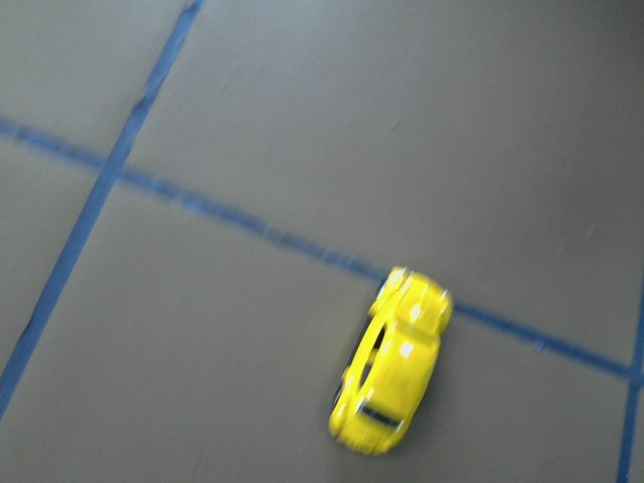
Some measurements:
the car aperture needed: 0.048m
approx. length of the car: 0.113m
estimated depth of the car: 0.273m
